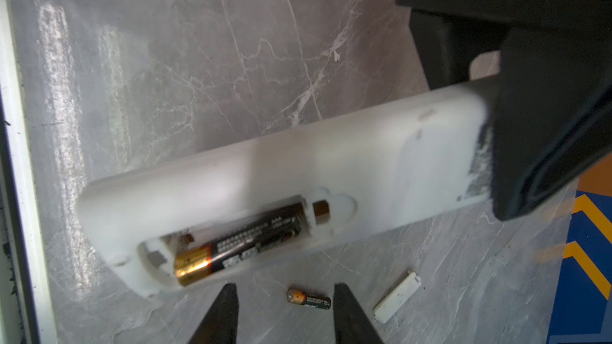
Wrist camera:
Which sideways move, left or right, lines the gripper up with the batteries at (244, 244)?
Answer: Left.
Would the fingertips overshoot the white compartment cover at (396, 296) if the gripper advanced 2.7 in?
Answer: No.
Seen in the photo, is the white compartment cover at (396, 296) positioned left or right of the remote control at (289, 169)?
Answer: Right.
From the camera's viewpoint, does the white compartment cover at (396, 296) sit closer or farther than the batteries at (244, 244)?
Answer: Farther.
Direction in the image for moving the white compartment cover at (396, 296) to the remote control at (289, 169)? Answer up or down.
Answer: Up.
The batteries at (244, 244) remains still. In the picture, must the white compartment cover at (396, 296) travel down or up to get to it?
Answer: Up.
